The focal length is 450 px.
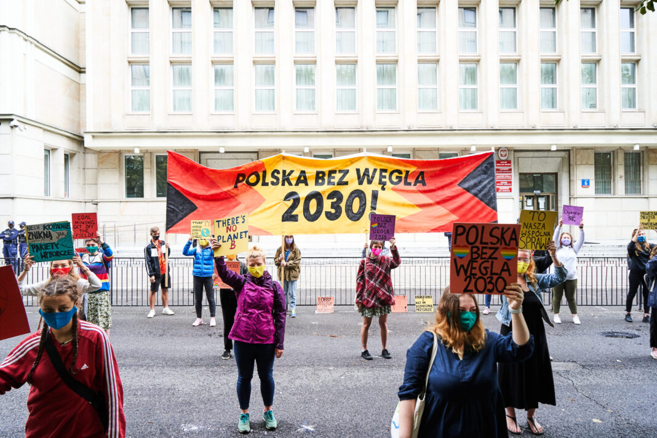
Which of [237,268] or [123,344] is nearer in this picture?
[237,268]

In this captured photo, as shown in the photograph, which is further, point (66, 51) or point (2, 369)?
point (66, 51)

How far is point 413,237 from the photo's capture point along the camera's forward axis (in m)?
23.4

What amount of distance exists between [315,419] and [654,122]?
26446mm

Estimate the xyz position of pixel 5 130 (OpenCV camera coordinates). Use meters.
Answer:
(-14.17, -3.90, 19.92)

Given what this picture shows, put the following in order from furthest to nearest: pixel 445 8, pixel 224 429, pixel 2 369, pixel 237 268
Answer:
pixel 445 8 > pixel 237 268 > pixel 224 429 > pixel 2 369

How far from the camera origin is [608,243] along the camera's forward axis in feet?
71.5

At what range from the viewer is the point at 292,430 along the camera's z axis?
464 centimetres

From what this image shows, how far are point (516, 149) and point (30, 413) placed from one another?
2498cm

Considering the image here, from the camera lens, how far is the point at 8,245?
16.3 meters

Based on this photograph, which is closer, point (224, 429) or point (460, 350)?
point (460, 350)

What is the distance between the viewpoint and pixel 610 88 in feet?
77.2

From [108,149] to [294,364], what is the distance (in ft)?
68.9

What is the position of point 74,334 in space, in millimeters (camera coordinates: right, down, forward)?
(-1514, 687, 2699)

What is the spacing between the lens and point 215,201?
24.7ft

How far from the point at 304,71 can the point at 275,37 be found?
7.24 feet

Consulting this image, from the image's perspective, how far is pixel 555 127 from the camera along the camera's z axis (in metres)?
23.5

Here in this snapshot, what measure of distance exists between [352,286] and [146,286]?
6.53 m

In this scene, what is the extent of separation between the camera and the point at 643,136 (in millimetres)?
23281

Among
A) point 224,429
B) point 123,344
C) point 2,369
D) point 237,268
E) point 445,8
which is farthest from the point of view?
point 445,8

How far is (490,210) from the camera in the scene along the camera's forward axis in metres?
7.30

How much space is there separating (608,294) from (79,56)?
28093 millimetres

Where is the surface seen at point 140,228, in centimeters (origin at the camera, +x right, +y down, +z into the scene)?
(-987, 50, 2381)
